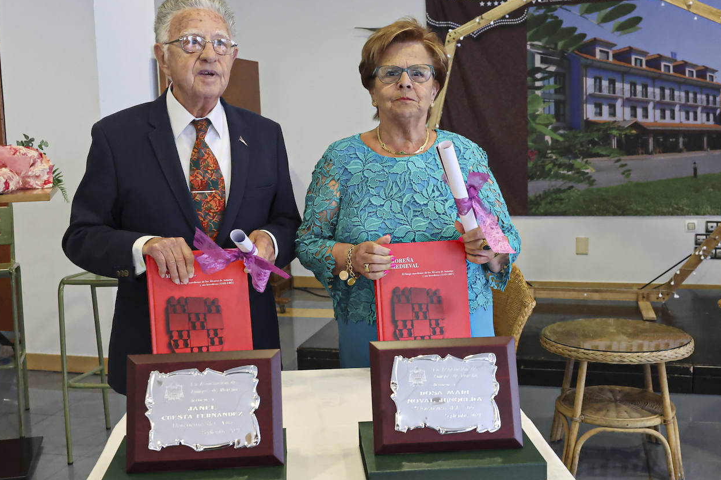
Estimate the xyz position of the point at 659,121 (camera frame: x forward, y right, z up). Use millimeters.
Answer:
(6166, 2739, 1085)

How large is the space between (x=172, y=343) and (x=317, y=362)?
2.78 m

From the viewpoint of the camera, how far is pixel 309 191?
174cm

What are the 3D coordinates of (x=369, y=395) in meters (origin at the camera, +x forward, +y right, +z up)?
(1.47, 0.02, -0.34)

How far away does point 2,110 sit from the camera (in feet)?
16.1

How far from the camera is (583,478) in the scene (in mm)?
2942

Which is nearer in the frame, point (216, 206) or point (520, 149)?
point (216, 206)

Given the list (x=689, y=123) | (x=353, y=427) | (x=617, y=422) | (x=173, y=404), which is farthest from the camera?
(x=689, y=123)

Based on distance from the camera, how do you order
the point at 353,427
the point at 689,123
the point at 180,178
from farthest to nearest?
the point at 689,123
the point at 180,178
the point at 353,427

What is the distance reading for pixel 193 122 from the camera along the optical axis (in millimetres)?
1627

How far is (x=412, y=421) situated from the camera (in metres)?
1.11

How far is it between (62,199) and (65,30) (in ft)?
3.45

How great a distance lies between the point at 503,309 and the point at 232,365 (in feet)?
7.40

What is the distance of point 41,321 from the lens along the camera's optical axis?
451cm

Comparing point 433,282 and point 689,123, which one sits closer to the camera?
point 433,282

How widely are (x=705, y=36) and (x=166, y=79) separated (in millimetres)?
4606

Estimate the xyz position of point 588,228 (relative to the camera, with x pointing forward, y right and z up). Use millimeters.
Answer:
(6339, 2145, 108)

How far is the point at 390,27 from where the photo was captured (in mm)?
1668

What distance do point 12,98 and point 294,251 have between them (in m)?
3.54

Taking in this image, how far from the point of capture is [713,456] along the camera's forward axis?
3108 mm

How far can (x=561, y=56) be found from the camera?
6203 millimetres

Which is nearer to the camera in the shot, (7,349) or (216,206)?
(216,206)

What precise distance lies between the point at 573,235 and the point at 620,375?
9.15ft
